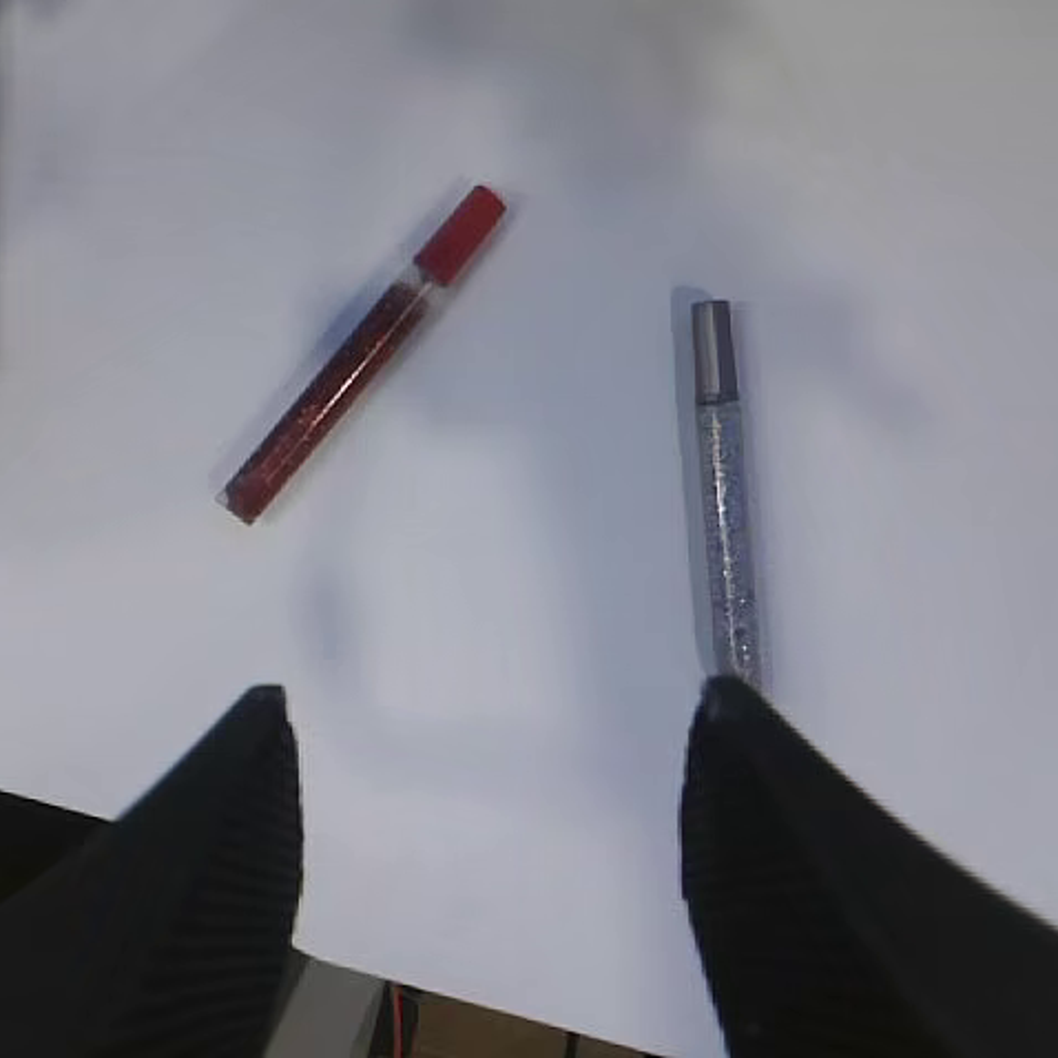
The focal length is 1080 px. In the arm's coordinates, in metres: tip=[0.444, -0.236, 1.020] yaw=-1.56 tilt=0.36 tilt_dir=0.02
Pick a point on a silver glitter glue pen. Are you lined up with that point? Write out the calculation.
Silver glitter glue pen: at (720, 399)
Spot straight below the gripper: (476, 511)
Error right in the picture ≈ 0.077 m
Error up in the picture ≈ 0.036 m
Picture right, in the arm's axes = (cos(yaw), sin(yaw)) = (cos(-1.56), sin(-1.56)) = (0.011, -1.000)
Picture up, in the arm's axes = (-sin(yaw), cos(yaw)) = (1.000, 0.011)
Move = error right × picture right + error up × picture up = 0.077 × (0.011, -1.000) + 0.036 × (1.000, 0.011) = (0.037, -0.077) m
Goal = tip + move = (0.444, -0.236) + (0.037, -0.077) = (0.481, -0.313) m
Distance to move = √(0.037² + (-0.077)²) = 0.085 m
Lined up (within 0.02 m)? 0.085 ≥ 0.02, so no
